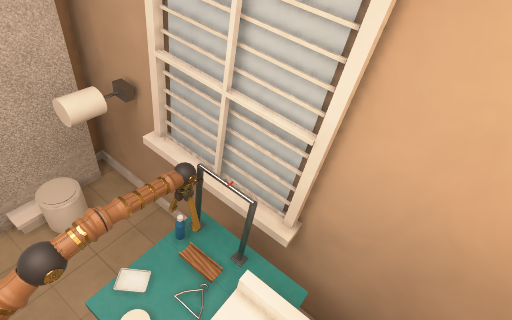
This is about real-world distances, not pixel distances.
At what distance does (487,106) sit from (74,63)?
2.472 metres

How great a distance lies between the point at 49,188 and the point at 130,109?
0.809 meters

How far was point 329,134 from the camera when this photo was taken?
115.2 cm

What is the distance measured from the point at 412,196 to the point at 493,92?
45.8 cm

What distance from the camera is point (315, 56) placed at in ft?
3.578

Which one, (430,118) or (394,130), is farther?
(394,130)

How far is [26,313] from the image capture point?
73.29 inches

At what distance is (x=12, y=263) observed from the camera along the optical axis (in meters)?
2.058

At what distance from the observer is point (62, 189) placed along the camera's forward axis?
84.70 inches

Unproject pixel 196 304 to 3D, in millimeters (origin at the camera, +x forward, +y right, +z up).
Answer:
(1348, -268, -650)

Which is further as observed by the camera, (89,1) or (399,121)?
(89,1)

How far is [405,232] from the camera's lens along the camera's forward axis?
1259 millimetres

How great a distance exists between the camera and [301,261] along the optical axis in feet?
5.908

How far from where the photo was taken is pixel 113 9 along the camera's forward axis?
1698 millimetres

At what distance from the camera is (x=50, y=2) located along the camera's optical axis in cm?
171.0

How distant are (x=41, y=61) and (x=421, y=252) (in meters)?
2.309

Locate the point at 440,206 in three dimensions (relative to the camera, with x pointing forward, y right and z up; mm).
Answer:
(1112, 684, -172)

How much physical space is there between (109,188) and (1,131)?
3.082 feet

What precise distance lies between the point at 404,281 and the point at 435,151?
27.66 inches

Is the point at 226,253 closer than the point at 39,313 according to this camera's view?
Yes

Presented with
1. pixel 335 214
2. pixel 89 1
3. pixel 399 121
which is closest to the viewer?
pixel 399 121

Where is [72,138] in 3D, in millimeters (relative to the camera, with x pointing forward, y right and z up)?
(2282, -1397, 164)

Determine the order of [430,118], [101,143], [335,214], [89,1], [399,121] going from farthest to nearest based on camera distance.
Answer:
[101,143]
[89,1]
[335,214]
[399,121]
[430,118]
